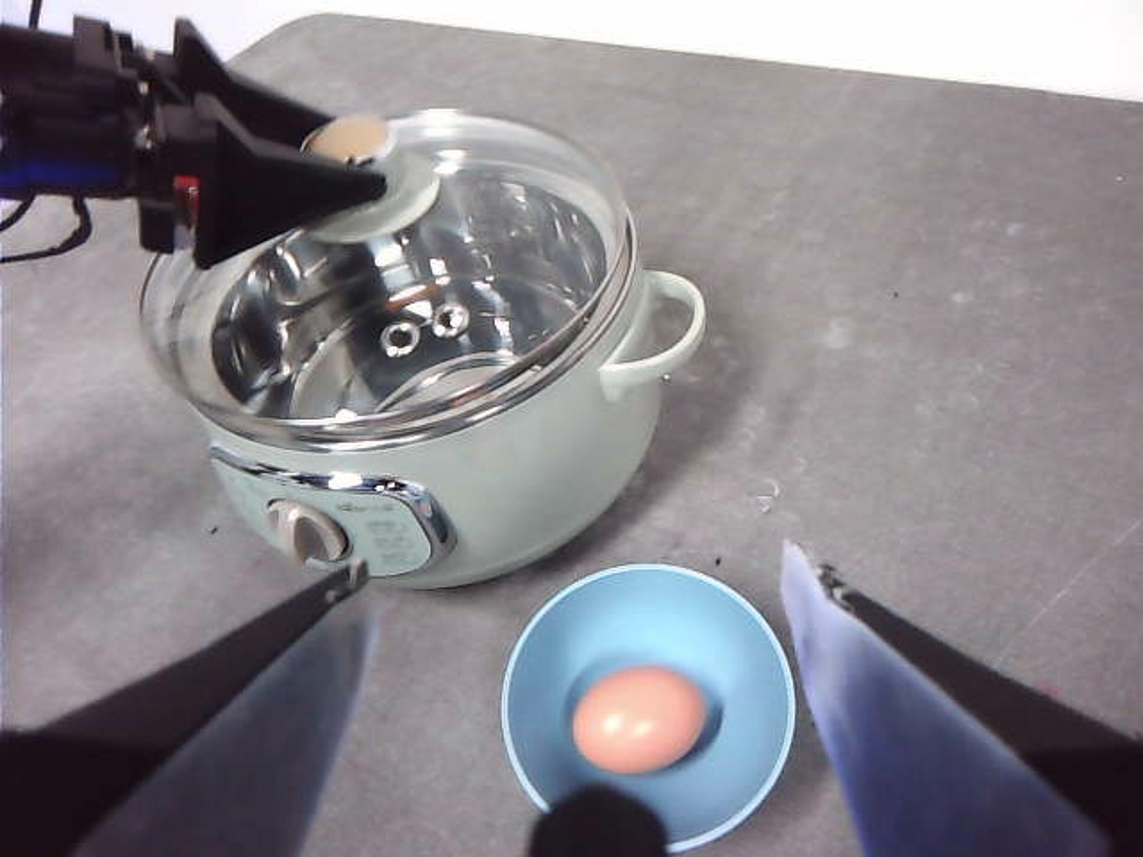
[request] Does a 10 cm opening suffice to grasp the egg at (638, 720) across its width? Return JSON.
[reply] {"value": true}
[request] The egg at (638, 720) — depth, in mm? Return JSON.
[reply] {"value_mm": 341}
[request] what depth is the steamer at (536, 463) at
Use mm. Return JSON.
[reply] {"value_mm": 364}
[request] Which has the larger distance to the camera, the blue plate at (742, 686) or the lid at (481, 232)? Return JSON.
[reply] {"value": "lid"}
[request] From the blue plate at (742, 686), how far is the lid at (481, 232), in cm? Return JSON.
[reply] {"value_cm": 28.5}
